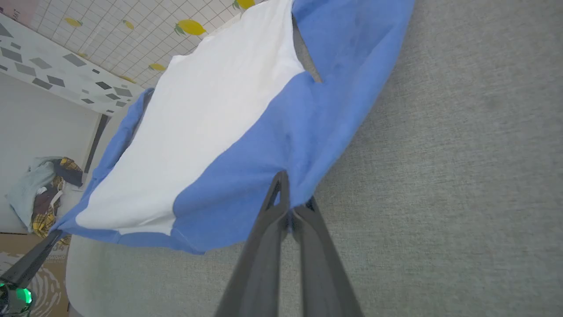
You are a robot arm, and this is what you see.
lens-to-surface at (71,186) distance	49.4 in
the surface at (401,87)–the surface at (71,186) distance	69.2 in
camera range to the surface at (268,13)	10.7 in
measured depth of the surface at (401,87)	6.2 in
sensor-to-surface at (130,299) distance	10.3 in
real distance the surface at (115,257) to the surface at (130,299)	3.0 in
